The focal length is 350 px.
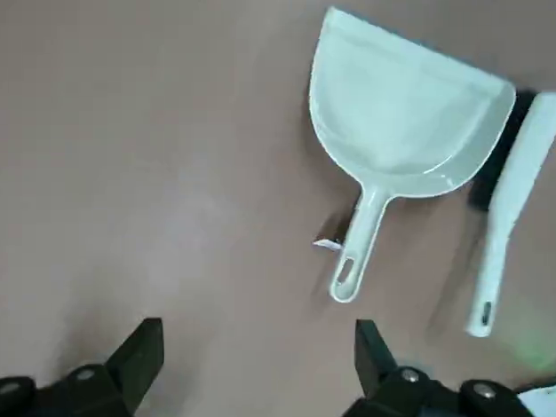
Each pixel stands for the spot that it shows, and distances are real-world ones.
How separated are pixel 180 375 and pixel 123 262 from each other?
7.54 inches

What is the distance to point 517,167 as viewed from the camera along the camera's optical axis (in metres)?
0.381

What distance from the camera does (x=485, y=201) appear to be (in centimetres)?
43.7

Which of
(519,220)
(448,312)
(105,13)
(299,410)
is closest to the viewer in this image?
(105,13)

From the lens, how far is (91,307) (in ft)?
1.555

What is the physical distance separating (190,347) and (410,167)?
0.387 meters

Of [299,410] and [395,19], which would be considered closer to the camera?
[395,19]

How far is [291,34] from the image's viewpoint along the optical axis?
391 mm

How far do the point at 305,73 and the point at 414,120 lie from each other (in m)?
0.140

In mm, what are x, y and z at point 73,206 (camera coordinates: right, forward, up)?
(-262, 439, 3)

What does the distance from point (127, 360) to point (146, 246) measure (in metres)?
0.365

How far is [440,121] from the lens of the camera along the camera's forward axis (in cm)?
41.0

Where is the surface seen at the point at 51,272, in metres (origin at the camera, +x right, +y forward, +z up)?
(-0.306, 0.461, -0.087)

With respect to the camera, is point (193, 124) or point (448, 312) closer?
point (193, 124)

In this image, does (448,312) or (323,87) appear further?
(448,312)

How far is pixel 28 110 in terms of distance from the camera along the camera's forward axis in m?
0.410

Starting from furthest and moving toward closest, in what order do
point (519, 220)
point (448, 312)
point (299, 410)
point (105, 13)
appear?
point (299, 410) > point (448, 312) > point (519, 220) > point (105, 13)

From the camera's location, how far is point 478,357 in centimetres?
49.4

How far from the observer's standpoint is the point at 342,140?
414 millimetres

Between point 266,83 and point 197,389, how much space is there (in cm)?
44.3

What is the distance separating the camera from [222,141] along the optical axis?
0.419 meters

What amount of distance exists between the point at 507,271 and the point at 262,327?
0.343 meters

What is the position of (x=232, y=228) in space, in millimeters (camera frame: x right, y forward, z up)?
(-59, 445, -26)
